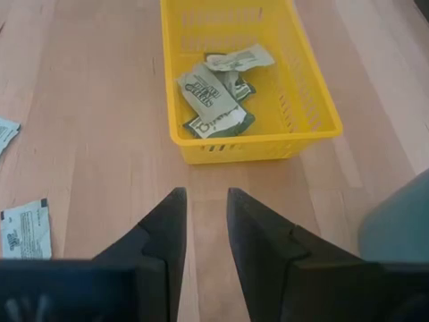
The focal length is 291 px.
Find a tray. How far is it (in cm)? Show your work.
Pixel: (316, 114)
Edge pixels: (165, 83), (321, 73)
Apparent size = sqrt((321 - 165)^2 + (83 - 73)^2) = 156 px
Real size ≈ 11.4 cm
Depth = focal length * real size / apparent size = 291 * 11.4 / 156 = 21.3 cm
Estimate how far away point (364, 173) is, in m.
0.24
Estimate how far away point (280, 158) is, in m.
0.23
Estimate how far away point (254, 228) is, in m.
0.08
